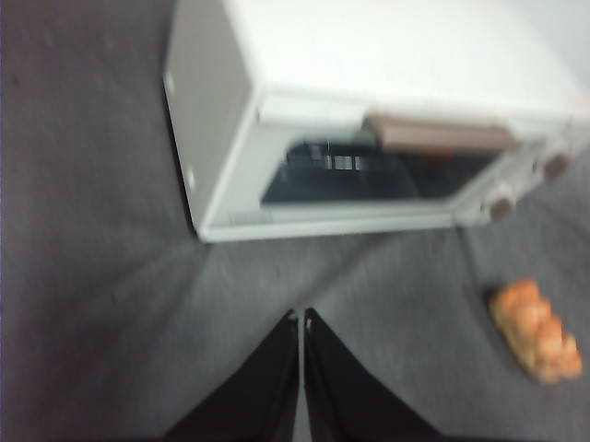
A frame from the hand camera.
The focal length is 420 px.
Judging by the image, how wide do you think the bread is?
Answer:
About 2.3 inches, judging by the image.
